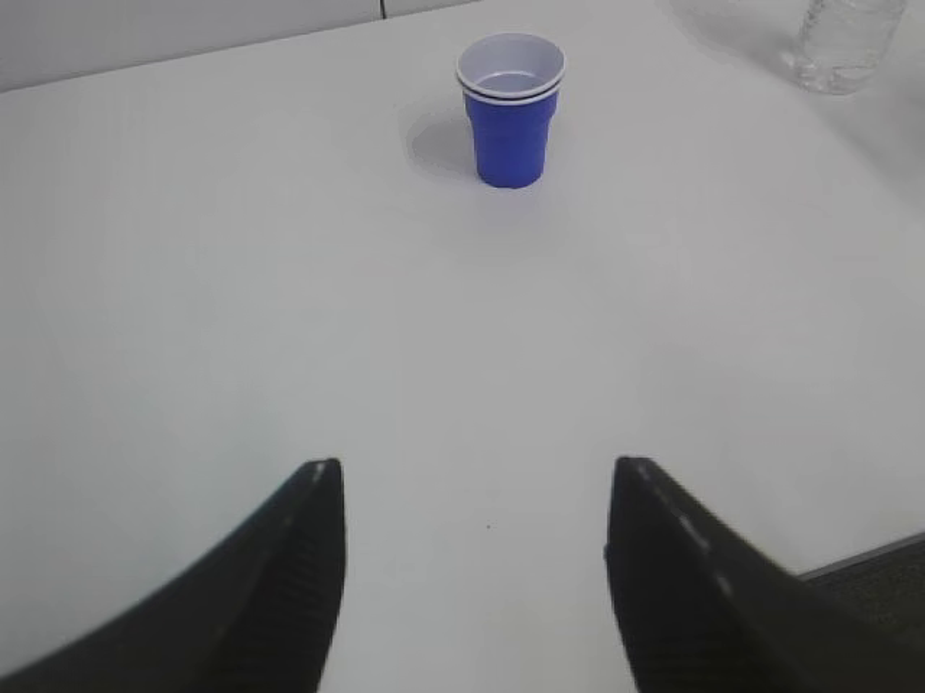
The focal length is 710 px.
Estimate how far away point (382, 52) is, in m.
0.639
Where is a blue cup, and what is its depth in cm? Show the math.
Position in the image: (510, 107)
Endpoints: (486, 183), (517, 34)
Apparent size = sqrt((517 - 486)^2 + (183 - 34)^2) = 152 px
Physical size ≈ 10.4 cm
Depth = focal length * physical size / apparent size = 710 * 10.4 / 152 = 48.6 cm
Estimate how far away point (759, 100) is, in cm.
56.8
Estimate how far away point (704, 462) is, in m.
0.375
